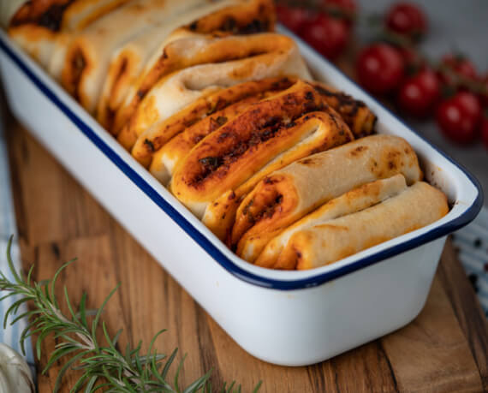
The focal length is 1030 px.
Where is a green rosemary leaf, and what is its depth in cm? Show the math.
Position in the image: (100, 312)
Edge pixels: (95, 344), (118, 283)
Span in the image = sqrt((118 - 95)**2 + (344 - 283)**2) = 65 px
Physical span ~ 2.7 cm
Distance from the camera = focal length * physical span / span in the image = 1030 * 2.7 / 65 = 42.8 cm
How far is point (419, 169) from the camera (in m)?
0.47
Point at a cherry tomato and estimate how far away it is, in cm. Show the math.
Position in the image: (460, 117)
Edge pixels: (458, 142), (461, 92)
Span in the image = sqrt((461 - 458)**2 + (142 - 92)**2) = 50 px
Physical span ~ 3.2 cm
Distance from the camera = focal length * physical span / span in the image = 1030 * 3.2 / 50 = 65.9 cm
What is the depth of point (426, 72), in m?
0.67
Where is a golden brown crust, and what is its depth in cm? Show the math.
Position in the image: (318, 183)
Edge pixels: (233, 228), (407, 144)
Span in the image = sqrt((407 - 233)**2 + (228 - 144)**2) = 193 px
Physical span ~ 8.3 cm
Distance from the camera = focal length * physical span / span in the image = 1030 * 8.3 / 193 = 44.3 cm
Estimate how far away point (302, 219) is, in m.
0.43
